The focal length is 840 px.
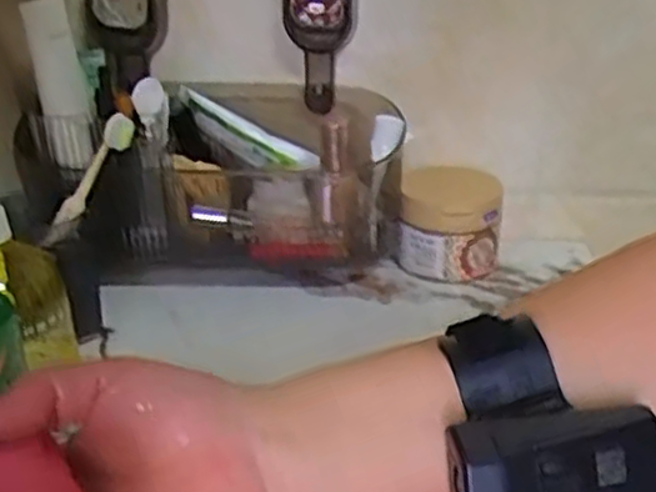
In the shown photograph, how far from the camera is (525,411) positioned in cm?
28.2

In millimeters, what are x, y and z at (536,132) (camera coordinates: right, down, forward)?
(202, -109, 790)

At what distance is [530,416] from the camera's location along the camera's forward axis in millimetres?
277

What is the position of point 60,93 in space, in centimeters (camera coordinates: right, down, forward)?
(-22.8, -13.2, 75.9)

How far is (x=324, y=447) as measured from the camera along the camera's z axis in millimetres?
293

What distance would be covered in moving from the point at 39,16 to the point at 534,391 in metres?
0.537

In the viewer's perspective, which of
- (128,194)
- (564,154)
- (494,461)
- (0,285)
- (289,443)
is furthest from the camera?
(564,154)

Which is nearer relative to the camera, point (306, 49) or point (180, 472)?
point (180, 472)

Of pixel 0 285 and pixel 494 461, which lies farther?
pixel 0 285

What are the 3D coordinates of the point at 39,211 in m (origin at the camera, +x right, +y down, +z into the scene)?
(-0.244, -0.029, 0.750)

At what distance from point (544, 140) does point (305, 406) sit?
21.95 inches

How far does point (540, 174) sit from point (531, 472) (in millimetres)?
589

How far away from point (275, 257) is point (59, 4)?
0.877 ft

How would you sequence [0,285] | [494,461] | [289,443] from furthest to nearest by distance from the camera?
[0,285], [289,443], [494,461]

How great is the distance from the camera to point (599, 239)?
80.8cm

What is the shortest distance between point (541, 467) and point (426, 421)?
0.055 meters

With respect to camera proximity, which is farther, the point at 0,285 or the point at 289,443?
the point at 0,285

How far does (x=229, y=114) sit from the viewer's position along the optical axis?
76.4 cm

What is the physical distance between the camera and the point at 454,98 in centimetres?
77.9

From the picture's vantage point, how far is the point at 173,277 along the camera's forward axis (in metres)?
0.758

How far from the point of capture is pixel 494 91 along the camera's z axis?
776mm

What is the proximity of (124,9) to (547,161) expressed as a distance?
0.413 m

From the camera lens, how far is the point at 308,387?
31.2 cm
